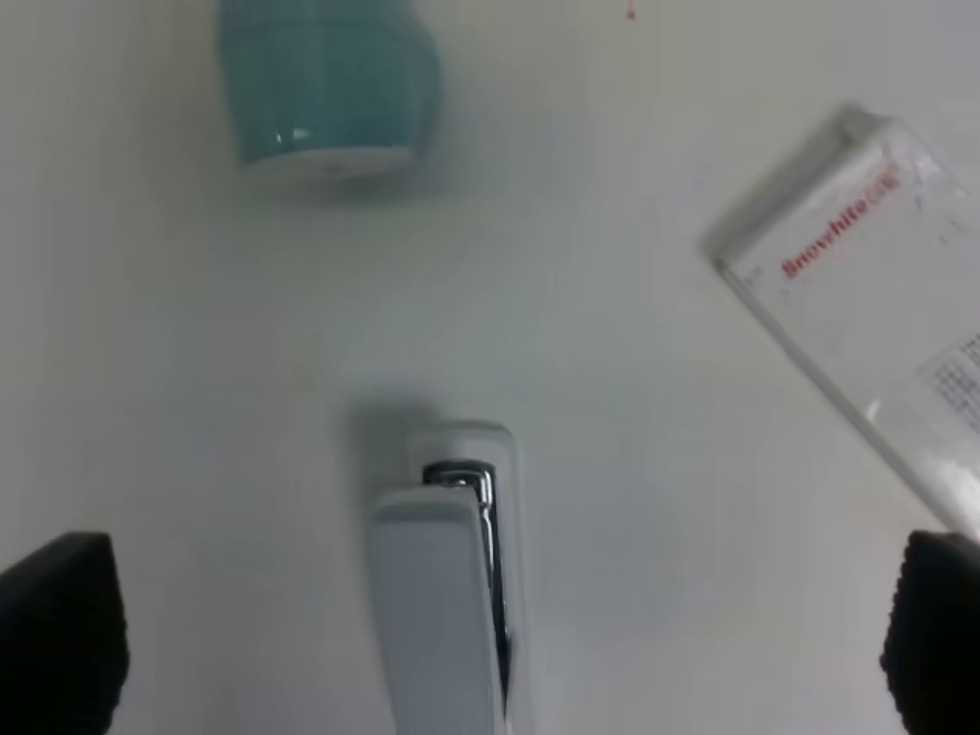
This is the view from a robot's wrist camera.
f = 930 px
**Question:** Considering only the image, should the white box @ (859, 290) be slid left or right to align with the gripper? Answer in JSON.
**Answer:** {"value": "left"}

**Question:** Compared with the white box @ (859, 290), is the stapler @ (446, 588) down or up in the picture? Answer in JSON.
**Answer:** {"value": "down"}

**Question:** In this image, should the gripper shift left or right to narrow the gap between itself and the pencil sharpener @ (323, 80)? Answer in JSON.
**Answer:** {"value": "left"}

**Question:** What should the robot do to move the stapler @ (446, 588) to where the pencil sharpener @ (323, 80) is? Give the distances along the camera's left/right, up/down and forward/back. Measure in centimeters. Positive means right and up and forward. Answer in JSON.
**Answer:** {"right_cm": -3.6, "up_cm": 16.2, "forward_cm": -2.7}

